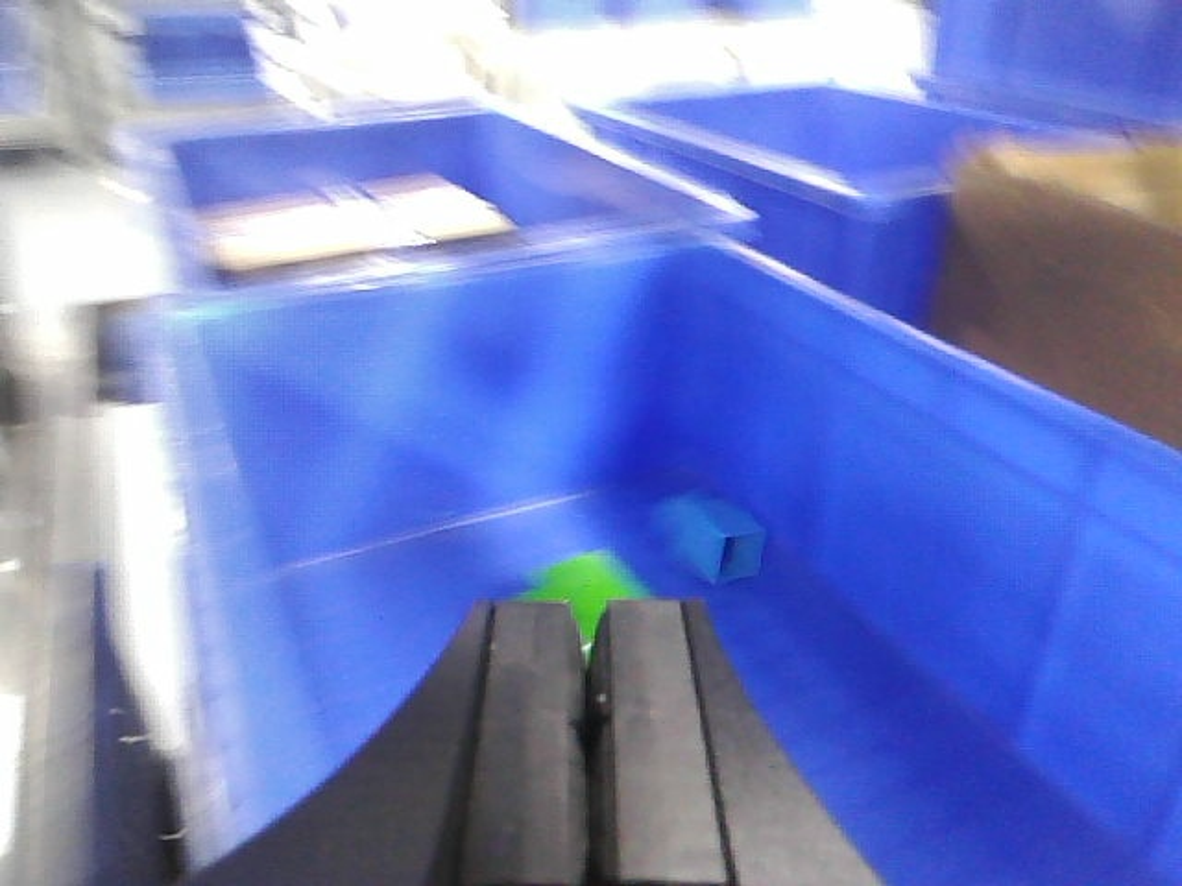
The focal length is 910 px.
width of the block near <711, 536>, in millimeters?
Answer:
about 48 mm
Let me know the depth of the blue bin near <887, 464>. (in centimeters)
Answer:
about 44.4 cm
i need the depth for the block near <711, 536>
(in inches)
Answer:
about 20.0 in
